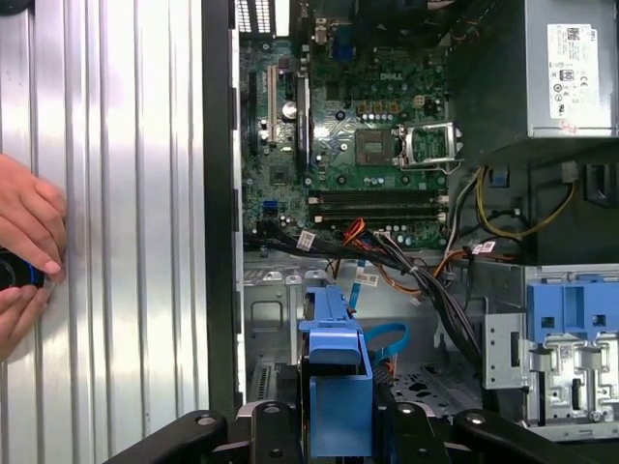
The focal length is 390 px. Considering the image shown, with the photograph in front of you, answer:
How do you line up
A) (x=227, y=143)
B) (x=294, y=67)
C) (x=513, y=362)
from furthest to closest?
(x=294, y=67) → (x=513, y=362) → (x=227, y=143)

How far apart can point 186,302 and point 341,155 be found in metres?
0.250

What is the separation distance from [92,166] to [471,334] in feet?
1.460

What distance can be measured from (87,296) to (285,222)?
247mm

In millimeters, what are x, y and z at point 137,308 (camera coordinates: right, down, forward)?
(-198, 85, 447)

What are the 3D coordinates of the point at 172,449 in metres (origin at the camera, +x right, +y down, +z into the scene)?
(-0.033, 0.052, 0.093)

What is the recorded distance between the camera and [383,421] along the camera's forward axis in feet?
0.369

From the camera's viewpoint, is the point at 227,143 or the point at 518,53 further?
the point at 518,53

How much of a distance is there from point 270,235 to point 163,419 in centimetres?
25.7

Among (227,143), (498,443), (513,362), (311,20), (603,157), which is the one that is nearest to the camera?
(498,443)

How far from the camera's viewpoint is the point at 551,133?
1.021 ft

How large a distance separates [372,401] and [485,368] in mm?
228

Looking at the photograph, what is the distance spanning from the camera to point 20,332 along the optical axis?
1.321 ft

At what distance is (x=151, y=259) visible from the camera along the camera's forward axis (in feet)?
1.469

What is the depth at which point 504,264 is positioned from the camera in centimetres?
32.8

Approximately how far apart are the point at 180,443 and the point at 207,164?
8.42 inches

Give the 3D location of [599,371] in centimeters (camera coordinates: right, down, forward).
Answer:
(23.8, 11.0, 30.9)

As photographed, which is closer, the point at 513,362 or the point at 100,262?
the point at 513,362

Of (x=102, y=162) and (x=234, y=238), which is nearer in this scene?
(x=234, y=238)

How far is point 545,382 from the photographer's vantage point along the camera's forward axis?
1.002 ft

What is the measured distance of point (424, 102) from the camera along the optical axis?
438 millimetres

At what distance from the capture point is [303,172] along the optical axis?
439mm

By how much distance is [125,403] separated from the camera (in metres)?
0.446
